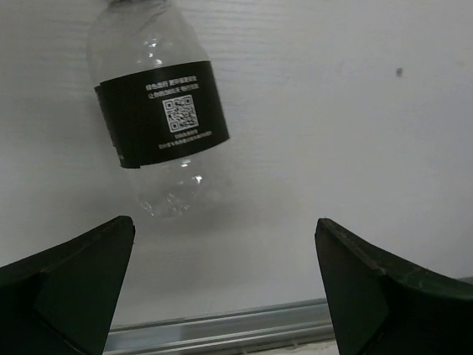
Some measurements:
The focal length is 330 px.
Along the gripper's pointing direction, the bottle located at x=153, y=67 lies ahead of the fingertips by 5.4 cm.
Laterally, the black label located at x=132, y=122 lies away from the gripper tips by 4.3 cm to the left.
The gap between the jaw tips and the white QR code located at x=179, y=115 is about 5.5 cm.
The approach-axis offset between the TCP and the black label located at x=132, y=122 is 4.0 cm.
